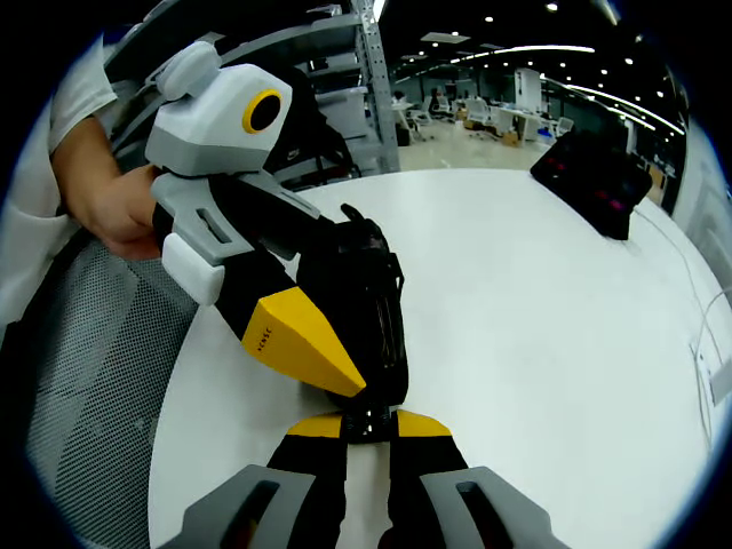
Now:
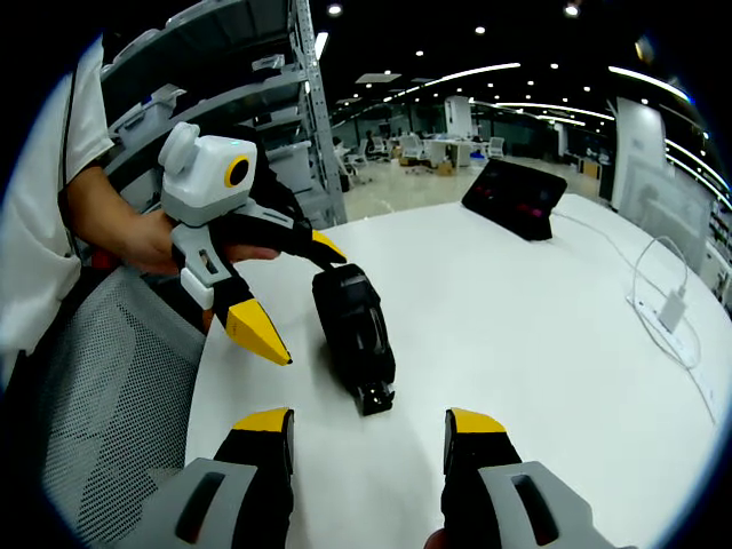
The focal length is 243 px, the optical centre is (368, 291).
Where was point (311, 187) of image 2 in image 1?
[365, 134]
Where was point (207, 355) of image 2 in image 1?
[202, 311]
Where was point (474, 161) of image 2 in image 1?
[540, 138]
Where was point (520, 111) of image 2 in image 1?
[592, 98]
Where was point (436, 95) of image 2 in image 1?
[506, 64]
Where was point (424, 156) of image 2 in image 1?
[490, 122]
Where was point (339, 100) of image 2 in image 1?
[403, 55]
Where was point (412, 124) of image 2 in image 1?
[479, 89]
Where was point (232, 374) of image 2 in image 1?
[219, 341]
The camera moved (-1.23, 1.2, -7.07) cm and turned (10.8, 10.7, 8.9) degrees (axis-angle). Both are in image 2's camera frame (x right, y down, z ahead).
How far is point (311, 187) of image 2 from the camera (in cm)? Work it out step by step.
In image 1: (365, 134)
Lens distortion: too large to triangulate
Depth ≈ 109.4 cm
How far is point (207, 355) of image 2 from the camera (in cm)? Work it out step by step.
In image 1: (202, 311)
Lens distortion: too large to triangulate
Depth ≈ 24.4 cm
